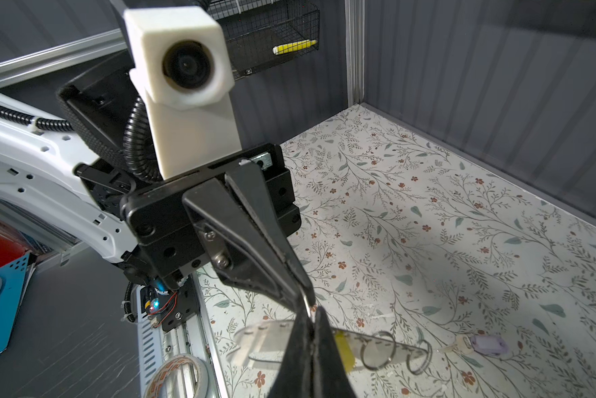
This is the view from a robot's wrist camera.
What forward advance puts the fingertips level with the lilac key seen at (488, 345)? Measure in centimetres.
Roughly 15.4 centimetres.
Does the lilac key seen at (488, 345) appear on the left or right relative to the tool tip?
The lilac key seen at (488, 345)? right.
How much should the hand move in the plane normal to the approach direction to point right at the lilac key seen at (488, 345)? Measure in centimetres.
Go 26.7 centimetres right and 26.6 centimetres down.
